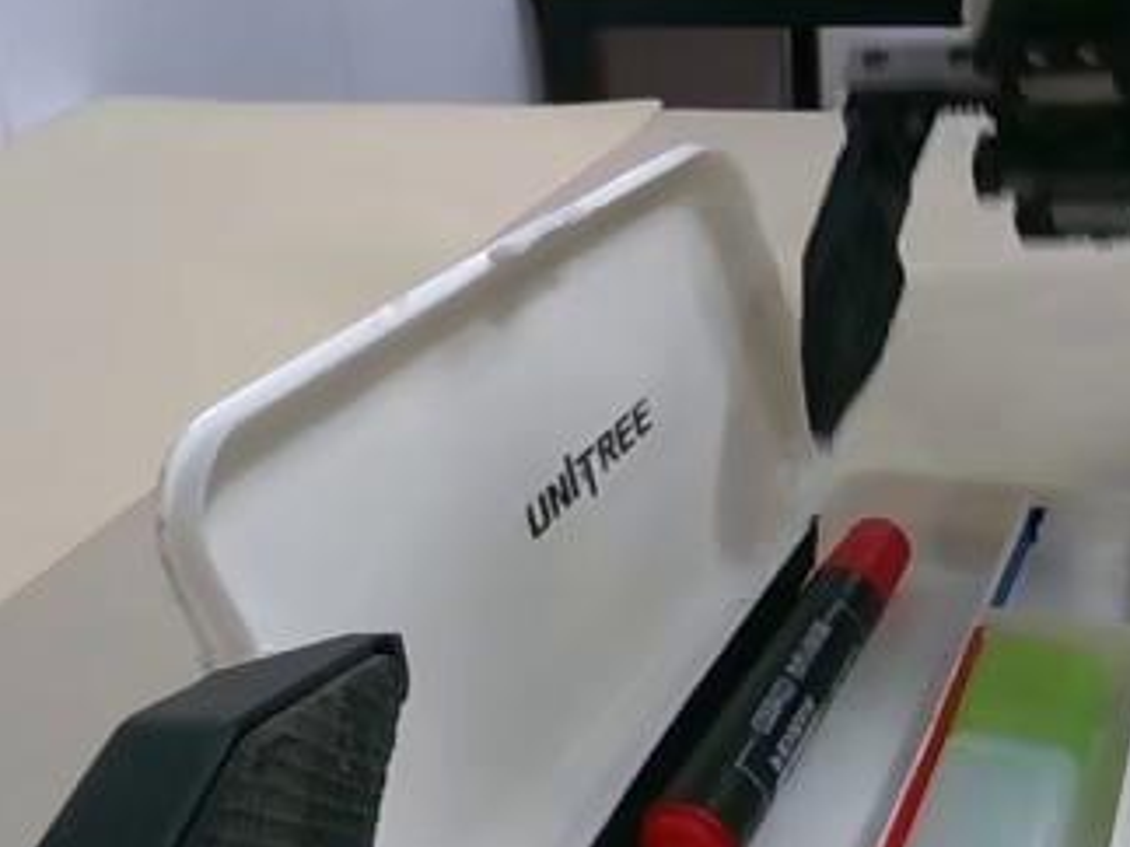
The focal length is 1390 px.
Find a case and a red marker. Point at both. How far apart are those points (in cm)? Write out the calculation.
Case: at (547, 474), depth ≈ 22.8 cm
Red marker: at (701, 824), depth ≈ 21.5 cm
Offset across the image ≈ 6.1 cm
Depth offset = 22.8 - 21.5 = 1.3 cm
Total distance = √(offset across the image² + depth offset²) = √(6.1² + 1.3²) = 6.2 cm
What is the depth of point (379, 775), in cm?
9.7
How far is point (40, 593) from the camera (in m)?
0.354
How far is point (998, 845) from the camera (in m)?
0.234
